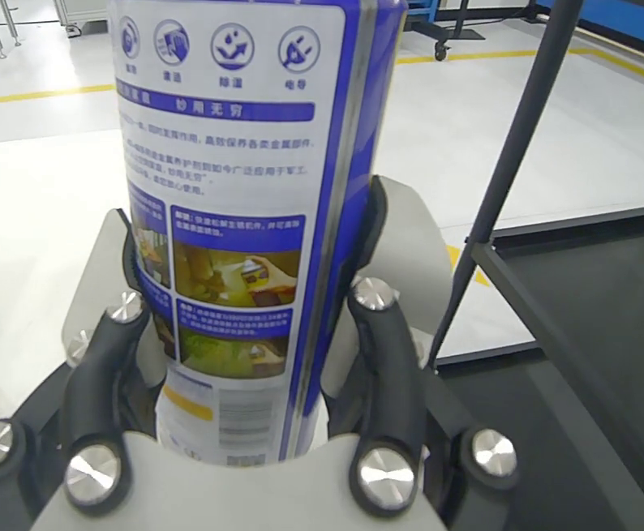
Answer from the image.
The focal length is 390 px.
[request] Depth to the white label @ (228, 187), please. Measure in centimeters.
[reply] Somewhere near 7 cm.
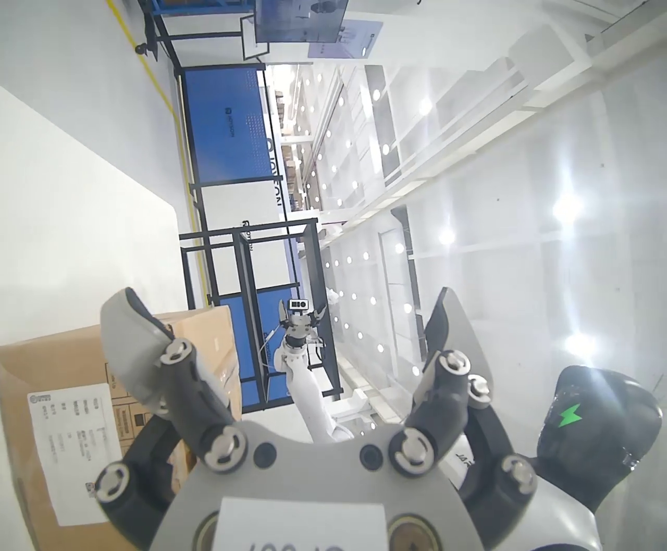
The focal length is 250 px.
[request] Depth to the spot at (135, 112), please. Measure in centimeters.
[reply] Somewhere near 182 cm.
